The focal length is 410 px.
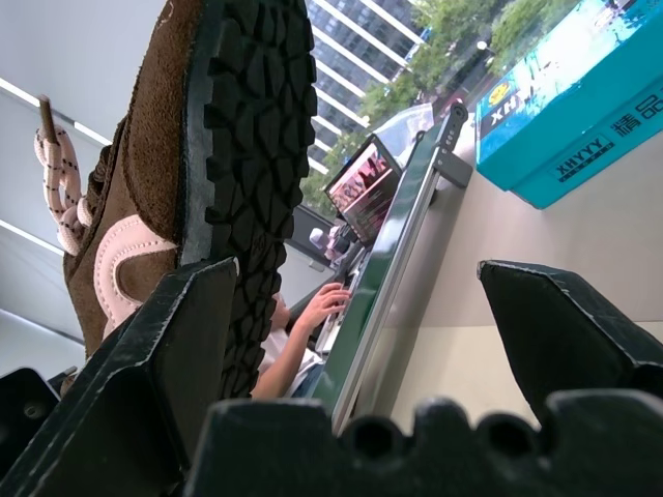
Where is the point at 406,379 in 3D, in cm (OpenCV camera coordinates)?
(9.5, 16.0, 49.6)

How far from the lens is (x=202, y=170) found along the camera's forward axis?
0.106 m

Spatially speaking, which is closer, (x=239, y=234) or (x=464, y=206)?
(x=239, y=234)

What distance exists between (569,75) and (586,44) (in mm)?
34

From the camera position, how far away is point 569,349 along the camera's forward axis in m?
0.071

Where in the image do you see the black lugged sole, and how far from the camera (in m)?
(254, 134), 0.115 m

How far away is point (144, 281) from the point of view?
0.120m

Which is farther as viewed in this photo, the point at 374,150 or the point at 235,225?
the point at 374,150

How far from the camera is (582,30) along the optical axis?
1.236 ft

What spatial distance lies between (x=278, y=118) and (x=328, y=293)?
2.791 ft

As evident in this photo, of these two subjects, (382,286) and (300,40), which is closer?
(300,40)

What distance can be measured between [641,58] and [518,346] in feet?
1.131

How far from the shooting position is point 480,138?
1.485ft

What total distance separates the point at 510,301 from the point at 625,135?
0.369 m

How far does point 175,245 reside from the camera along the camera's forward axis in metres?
0.112

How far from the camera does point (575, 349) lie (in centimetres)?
6.9

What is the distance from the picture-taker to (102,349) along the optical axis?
0.061m

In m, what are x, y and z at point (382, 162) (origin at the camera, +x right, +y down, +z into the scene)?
(0.122, -0.191, 0.913)
